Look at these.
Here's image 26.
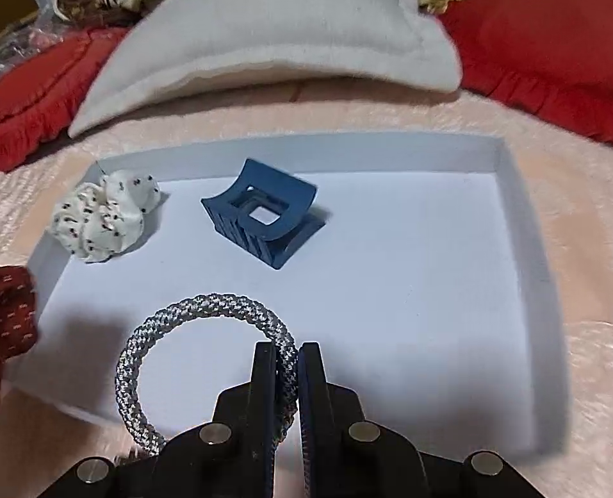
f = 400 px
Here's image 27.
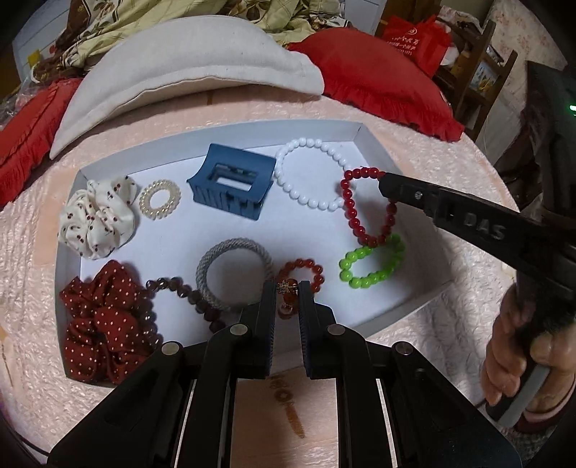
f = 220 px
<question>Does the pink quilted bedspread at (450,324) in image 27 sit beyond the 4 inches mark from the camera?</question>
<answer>Yes</answer>
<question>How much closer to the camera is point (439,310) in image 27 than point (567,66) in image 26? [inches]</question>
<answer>4.2</answer>
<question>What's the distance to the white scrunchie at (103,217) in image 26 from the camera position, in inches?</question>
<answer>9.9</answer>
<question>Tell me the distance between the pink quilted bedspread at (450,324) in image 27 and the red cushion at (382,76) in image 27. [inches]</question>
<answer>15.3</answer>
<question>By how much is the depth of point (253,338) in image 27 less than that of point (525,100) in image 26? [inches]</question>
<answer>9.0</answer>
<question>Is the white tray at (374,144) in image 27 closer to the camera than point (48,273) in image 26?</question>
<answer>Yes</answer>
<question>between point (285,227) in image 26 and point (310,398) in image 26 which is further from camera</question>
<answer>point (285,227) in image 26</answer>
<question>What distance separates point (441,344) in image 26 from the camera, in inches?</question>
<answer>7.6</answer>
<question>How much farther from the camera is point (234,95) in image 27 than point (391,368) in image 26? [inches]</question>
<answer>3.3</answer>
